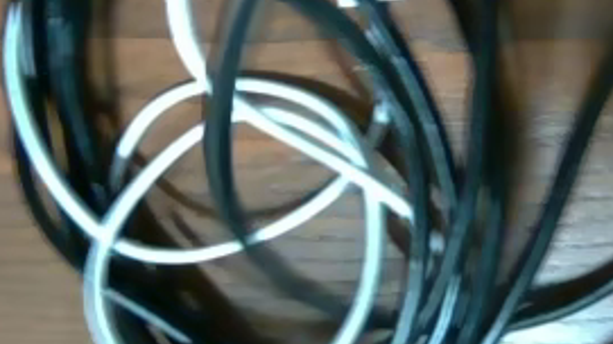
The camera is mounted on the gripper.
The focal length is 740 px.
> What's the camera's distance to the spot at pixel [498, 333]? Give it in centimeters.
15.2
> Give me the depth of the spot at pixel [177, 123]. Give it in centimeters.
19.1
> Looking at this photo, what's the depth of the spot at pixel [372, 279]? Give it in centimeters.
16.7
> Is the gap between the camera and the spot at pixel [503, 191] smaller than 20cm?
Yep
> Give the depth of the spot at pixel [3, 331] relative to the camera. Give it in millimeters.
233
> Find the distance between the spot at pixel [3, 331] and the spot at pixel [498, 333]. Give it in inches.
6.1
